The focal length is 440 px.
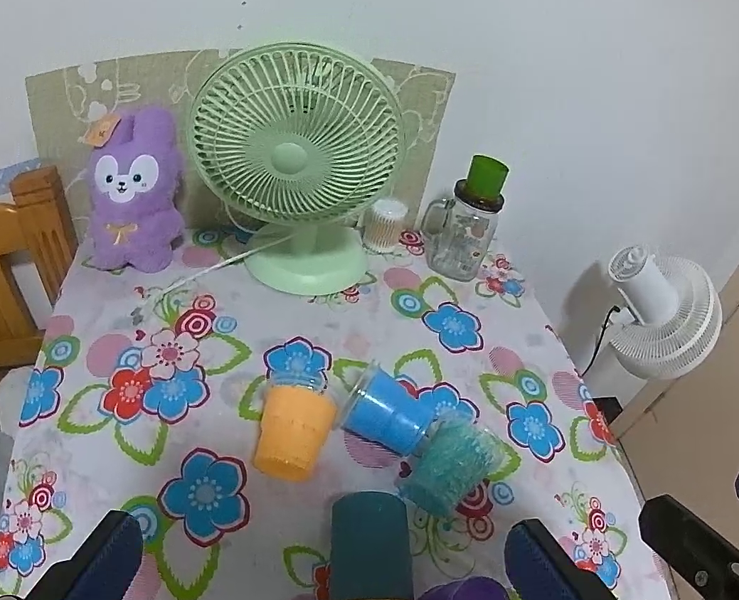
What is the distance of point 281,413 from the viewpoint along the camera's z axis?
1.195 feet

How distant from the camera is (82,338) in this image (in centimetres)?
45.0

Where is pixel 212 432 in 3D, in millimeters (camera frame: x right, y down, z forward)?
(-156, 129, 398)

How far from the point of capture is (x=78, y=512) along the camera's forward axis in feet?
0.983

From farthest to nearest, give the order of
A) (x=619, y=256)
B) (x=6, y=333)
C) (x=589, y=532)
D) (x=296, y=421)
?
(x=619, y=256) > (x=6, y=333) > (x=589, y=532) > (x=296, y=421)

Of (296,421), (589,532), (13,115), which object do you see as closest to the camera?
(296,421)

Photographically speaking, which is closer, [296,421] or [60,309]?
[296,421]

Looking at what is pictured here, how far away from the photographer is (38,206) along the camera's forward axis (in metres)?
0.485

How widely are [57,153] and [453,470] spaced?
65.6cm

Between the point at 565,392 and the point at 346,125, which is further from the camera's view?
the point at 565,392

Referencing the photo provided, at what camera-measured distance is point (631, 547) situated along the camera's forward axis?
1.247ft

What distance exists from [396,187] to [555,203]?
0.329 metres

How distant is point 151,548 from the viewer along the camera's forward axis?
0.296 meters

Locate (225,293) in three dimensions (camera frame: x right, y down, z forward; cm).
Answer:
(-18.6, -1.2, 55.1)

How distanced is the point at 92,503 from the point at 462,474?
1.130 feet

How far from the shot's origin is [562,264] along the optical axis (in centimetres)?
90.8

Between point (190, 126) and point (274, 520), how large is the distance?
39.5 centimetres

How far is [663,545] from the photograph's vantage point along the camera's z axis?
0.106m

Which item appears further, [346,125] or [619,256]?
[619,256]

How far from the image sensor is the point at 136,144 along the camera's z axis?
49.0 cm

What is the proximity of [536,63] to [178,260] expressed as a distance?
24.70 inches

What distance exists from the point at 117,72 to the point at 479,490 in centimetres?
67.3

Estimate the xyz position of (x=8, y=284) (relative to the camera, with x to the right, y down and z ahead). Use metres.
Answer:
(-0.599, -0.062, 0.555)
